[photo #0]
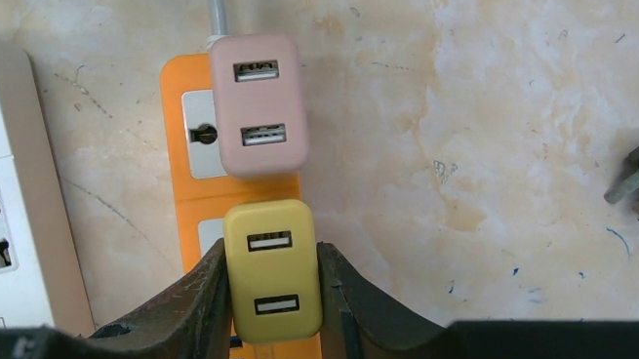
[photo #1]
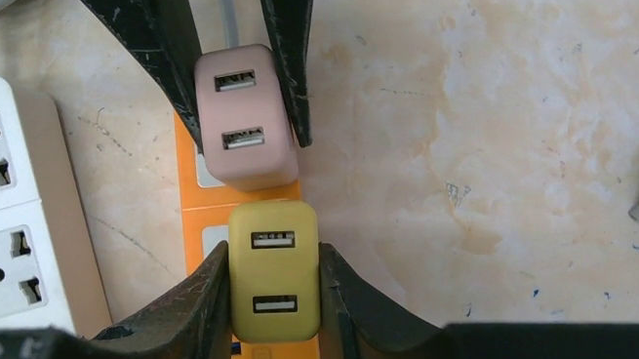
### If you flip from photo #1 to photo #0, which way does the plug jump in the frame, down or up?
up

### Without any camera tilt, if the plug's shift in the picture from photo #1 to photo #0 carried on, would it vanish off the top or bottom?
top

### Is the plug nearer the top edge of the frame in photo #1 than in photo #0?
no

